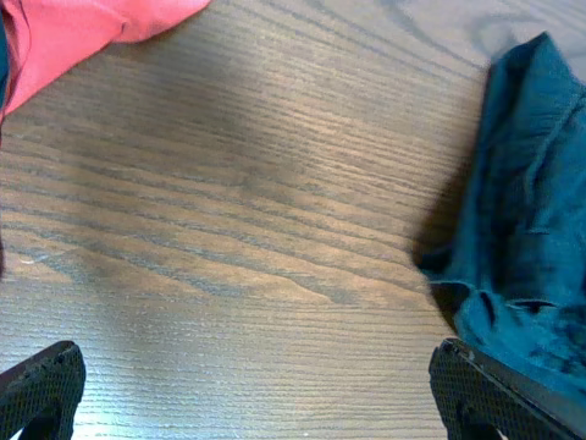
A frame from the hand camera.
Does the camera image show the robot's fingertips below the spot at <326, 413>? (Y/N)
N.
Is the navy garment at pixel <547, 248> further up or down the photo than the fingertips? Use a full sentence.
The navy garment at pixel <547, 248> is further up in the photo.
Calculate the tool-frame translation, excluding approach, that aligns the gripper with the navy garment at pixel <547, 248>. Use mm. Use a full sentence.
The sideways and vertical offset from the gripper's axis to the navy garment at pixel <547, 248> is 193 mm to the right and 60 mm down.
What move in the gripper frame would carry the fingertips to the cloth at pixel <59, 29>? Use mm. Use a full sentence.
The fingertips will meet the cloth at pixel <59, 29> after a gripper-frame move of 114 mm to the left, 71 mm up and 178 mm forward.
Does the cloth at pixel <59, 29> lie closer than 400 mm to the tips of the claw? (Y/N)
Y
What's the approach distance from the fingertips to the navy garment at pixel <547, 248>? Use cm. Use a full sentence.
For the fingertips to be even with the navy garment at pixel <547, 248>, the arm must advance 15.8 cm.
